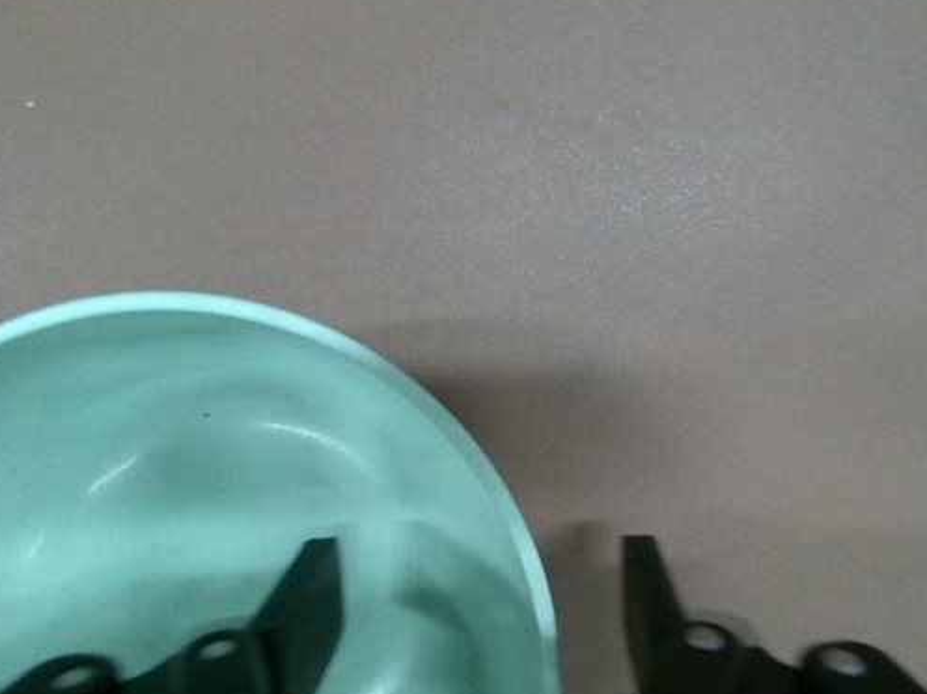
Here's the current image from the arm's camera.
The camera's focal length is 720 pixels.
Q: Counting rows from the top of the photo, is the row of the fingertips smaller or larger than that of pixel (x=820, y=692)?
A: smaller
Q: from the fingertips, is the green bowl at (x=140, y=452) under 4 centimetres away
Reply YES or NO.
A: NO
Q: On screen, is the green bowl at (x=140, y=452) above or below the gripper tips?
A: above
